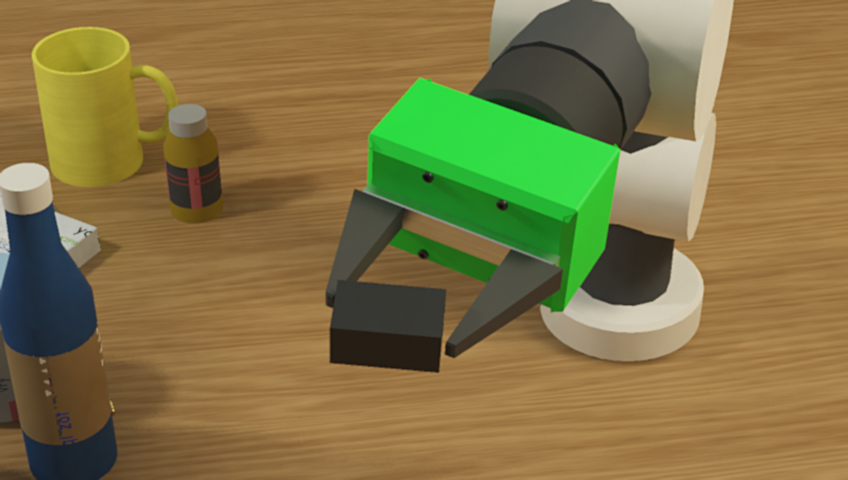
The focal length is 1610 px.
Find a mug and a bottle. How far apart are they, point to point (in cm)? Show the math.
Mug: pixel (93, 105), depth ≈ 132.7 cm
Bottle: pixel (192, 166), depth ≈ 129.5 cm
Offset in the image plane ≈ 10.0 cm
Depth offset = 132.7 − 129.5 = 3.2 cm
Distance = √(offset in the image plane² + depth offset²) = √(10.0² + 3.2²) = 10.5 cm
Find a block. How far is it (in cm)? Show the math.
Position in the image: (387, 326)
Opposite edges: (331, 321), (442, 331)
Size in the image = √((442 − 331)² + (331 − 321)²) = 111 px
Physical size ≈ 4.3 cm
Depth = focal length × physical size / size in the image = 1610 × 4.3 / 111 = 62.4 cm
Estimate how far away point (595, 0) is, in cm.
74.3
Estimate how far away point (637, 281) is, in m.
1.169
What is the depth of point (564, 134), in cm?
67.9
